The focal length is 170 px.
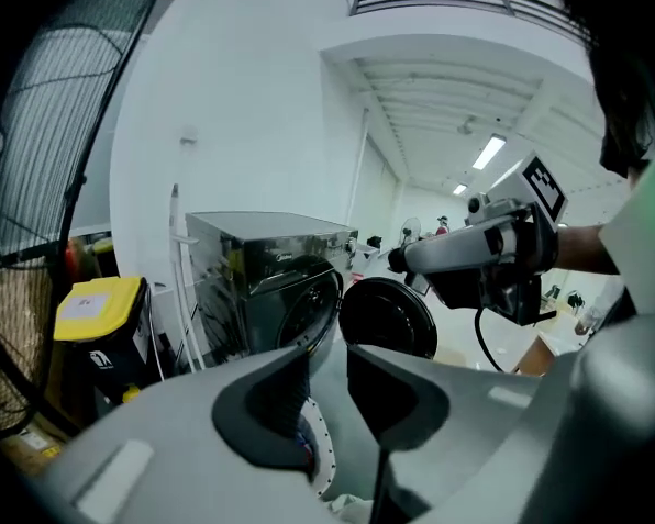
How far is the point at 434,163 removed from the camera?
325.6 centimetres

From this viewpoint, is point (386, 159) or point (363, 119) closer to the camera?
point (363, 119)

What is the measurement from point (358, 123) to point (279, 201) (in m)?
1.63

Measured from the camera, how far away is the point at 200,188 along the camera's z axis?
72.3 centimetres

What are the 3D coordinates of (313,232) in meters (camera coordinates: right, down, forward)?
(-0.041, -0.088, 0.485)

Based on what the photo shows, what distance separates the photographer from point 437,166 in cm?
336.0

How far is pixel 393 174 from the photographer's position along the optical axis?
4203 millimetres

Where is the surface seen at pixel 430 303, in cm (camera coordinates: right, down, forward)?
(156.6, 63.0, 225.1)

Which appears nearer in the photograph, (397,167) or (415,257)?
(415,257)

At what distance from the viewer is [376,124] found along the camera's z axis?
7.065 ft

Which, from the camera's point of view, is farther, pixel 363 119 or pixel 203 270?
pixel 363 119

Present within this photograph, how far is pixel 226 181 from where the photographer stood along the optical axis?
0.83m

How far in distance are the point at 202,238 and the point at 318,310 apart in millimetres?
588

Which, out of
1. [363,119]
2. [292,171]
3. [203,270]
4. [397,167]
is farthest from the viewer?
[397,167]

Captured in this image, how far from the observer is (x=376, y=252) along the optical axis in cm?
207.9

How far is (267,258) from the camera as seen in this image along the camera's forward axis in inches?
13.98

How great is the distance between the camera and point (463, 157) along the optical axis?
245.7 centimetres

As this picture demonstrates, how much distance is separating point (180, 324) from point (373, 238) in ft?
13.95

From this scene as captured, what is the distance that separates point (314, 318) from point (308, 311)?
0.06m

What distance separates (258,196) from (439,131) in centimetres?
299.1

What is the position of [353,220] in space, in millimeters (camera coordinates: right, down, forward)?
(456, -739, 2858)

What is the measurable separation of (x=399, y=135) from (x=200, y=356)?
398.5 centimetres

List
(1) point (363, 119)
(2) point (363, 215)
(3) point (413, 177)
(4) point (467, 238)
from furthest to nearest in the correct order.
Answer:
(3) point (413, 177), (2) point (363, 215), (1) point (363, 119), (4) point (467, 238)
